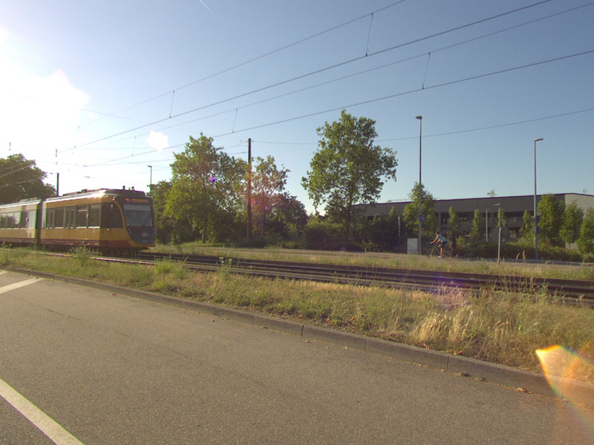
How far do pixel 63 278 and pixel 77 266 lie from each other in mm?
3264

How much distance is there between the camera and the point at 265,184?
1634 inches

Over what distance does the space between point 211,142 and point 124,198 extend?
104 feet

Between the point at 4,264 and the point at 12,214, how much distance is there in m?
21.9

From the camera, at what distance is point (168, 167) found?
4972cm

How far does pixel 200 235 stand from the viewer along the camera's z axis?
6322cm

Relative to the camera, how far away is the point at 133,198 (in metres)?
22.4

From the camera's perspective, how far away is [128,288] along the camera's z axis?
9643mm

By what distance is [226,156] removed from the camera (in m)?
46.8

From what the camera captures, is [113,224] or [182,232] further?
[182,232]

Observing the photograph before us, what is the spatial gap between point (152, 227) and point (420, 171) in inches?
778

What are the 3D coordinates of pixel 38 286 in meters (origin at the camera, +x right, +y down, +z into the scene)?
(-6.79, 1.64, 11.15)

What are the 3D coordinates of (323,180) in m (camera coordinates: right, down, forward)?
(2.20, -3.37, 35.07)

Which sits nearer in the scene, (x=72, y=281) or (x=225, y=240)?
(x=72, y=281)

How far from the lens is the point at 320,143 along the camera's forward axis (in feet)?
113

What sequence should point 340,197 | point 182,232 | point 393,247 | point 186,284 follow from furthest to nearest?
point 182,232 > point 340,197 > point 393,247 > point 186,284

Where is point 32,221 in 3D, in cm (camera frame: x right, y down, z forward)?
(-1947, -10, 3131)

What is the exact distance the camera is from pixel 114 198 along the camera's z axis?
22927 millimetres

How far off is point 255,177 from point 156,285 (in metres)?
33.5

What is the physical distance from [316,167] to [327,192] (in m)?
2.29

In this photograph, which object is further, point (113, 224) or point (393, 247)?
point (393, 247)

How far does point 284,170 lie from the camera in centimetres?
4465

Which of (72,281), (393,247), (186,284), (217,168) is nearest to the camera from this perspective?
(186,284)
